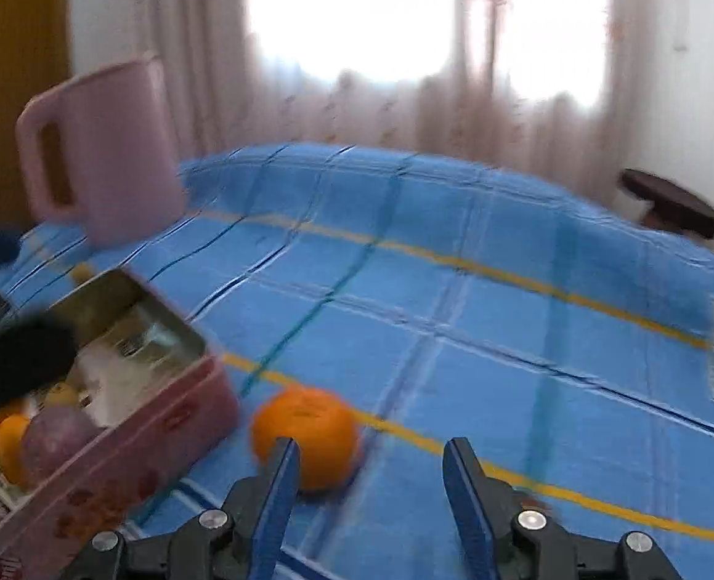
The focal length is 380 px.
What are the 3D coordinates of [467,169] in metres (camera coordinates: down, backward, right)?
(-0.114, -0.327, 0.099)

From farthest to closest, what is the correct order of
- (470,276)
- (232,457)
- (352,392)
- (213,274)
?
(213,274) → (470,276) → (352,392) → (232,457)

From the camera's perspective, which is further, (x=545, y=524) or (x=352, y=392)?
(x=352, y=392)

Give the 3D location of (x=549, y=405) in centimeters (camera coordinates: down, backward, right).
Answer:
(6.0, -17.9, 10.5)

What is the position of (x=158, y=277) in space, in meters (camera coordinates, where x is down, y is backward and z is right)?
(-0.016, -0.302, -0.174)

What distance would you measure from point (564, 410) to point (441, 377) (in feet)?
0.24

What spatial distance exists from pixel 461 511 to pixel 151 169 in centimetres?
43.9

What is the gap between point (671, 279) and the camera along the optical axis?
218 millimetres

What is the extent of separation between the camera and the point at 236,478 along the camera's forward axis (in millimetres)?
152

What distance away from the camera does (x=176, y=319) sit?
0.19 m

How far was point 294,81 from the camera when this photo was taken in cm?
94.6

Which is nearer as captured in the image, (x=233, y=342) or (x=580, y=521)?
(x=580, y=521)

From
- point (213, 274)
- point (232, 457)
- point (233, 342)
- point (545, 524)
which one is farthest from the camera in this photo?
point (213, 274)

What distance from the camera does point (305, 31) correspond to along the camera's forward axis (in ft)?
2.89

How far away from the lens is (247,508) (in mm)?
76

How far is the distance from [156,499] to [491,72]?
1.53 metres

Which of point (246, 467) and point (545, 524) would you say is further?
point (246, 467)

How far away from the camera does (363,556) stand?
0.12 metres

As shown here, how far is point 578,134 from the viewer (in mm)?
1588

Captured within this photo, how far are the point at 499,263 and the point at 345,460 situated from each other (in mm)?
201

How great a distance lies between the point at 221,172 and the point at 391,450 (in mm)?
407

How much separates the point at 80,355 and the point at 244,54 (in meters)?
0.93

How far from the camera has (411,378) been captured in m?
0.20
